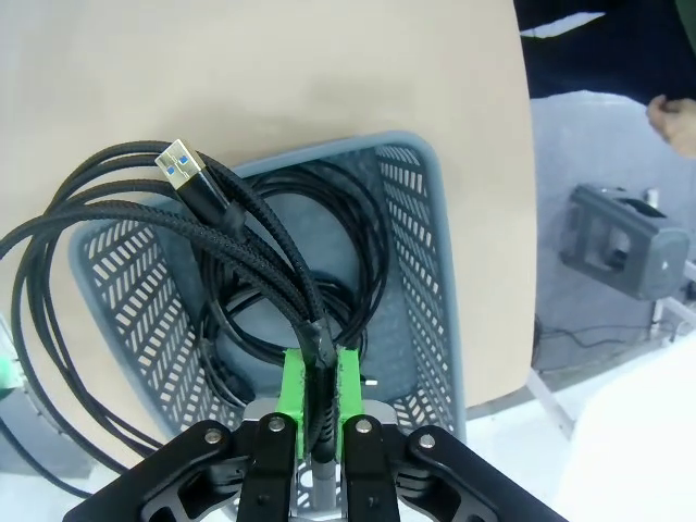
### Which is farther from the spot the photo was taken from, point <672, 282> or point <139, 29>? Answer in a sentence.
Given point <672, 282> and point <139, 29>, the farther one from the lens is point <672, 282>.

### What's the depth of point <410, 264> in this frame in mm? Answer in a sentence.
The z-distance from the camera to point <410, 264> is 312 mm.

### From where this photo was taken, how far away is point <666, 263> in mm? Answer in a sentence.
The depth of point <666, 263> is 1024 mm.

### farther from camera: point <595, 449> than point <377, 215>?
Yes

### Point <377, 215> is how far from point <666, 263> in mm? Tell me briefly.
Straight-line distance, point <666, 263> to point <377, 215>: 1253 mm.

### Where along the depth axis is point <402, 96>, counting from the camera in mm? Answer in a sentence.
Point <402, 96> appears at a camera distance of 305 mm.

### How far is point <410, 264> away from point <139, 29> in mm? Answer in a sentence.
In the real scene, point <410, 264> and point <139, 29> are separated by 301 mm, point to point.

